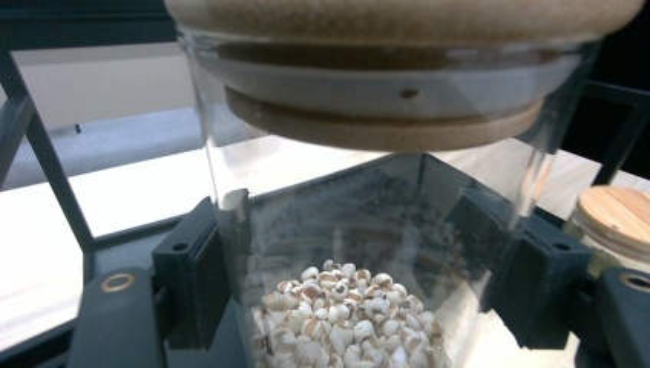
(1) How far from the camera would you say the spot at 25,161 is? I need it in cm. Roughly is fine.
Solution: 172 centimetres.
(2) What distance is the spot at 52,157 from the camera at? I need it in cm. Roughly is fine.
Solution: 25 centimetres.
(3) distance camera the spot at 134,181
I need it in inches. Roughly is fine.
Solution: 16 inches.
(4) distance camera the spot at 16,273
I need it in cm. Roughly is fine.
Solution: 26 centimetres.
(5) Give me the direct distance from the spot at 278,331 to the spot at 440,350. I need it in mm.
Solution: 33 millimetres.
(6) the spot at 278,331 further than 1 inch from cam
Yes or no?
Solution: Yes.
